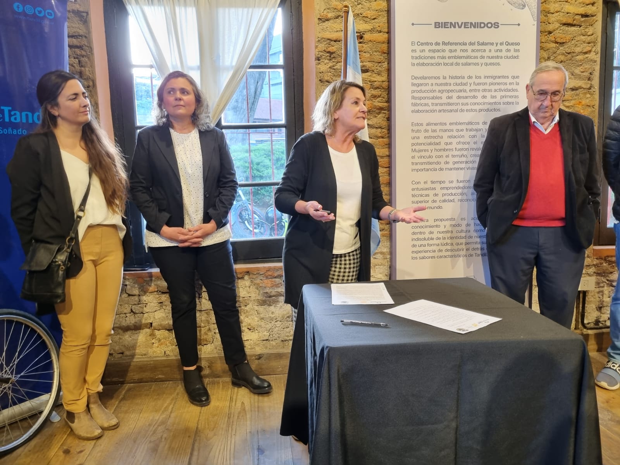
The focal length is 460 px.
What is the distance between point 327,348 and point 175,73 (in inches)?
67.5

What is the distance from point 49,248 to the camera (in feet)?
6.33

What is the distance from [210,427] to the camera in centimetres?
221

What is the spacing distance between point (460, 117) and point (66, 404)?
258 cm

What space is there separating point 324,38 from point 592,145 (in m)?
1.56

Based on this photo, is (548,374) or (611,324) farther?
(611,324)

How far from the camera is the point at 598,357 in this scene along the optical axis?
9.77ft

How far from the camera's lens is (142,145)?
229cm

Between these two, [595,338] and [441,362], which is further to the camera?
[595,338]

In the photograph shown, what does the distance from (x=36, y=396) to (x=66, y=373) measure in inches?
14.6

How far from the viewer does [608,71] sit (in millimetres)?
3041

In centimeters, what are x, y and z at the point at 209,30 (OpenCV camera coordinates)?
(-57, -113, 257)

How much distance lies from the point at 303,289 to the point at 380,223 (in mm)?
1248

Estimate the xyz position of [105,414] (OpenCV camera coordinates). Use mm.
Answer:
(-1004, 893, 2252)

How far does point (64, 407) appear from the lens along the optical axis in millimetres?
2199

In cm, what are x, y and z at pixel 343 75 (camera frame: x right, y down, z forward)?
(19, -88, 257)

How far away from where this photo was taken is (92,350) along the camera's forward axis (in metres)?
2.17

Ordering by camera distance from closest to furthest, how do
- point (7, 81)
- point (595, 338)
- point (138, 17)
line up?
point (7, 81), point (138, 17), point (595, 338)

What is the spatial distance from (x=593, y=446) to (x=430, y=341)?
1.62 feet

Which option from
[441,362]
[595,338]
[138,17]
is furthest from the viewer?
[595,338]

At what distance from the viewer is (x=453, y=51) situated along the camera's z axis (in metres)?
2.69

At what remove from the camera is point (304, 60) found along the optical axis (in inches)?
112

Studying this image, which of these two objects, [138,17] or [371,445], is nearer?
[371,445]
